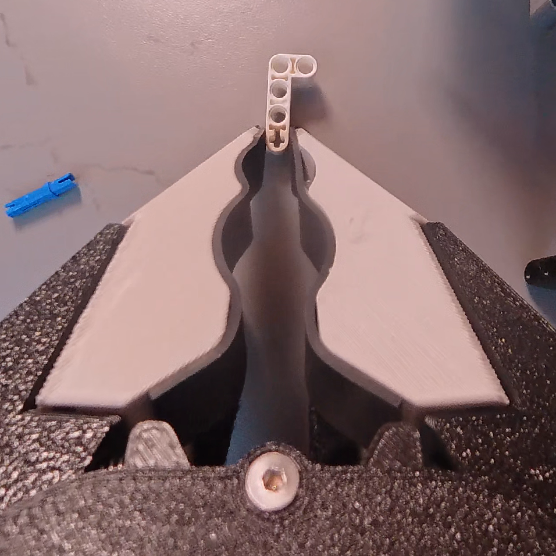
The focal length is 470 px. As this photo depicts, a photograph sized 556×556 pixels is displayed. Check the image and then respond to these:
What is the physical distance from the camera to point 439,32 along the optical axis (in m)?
0.145

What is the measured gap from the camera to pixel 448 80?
145 millimetres

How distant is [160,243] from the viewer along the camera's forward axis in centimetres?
9.2

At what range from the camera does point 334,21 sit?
0.149m

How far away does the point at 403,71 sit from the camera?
0.147 metres

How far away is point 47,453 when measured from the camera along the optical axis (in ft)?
0.211

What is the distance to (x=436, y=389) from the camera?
7.0cm

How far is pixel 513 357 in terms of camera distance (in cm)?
7.4
